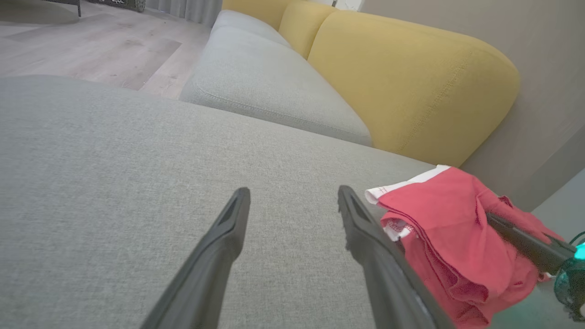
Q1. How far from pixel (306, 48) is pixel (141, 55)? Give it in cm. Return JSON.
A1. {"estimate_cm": 107.8}

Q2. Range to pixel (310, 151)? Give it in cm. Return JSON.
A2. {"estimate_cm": 35.1}

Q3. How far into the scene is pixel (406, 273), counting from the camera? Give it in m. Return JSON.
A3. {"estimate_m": 0.063}

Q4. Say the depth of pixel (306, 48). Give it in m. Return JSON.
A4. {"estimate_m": 1.510}

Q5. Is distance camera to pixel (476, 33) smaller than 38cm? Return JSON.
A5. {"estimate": false}

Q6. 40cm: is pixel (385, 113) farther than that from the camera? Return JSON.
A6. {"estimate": true}

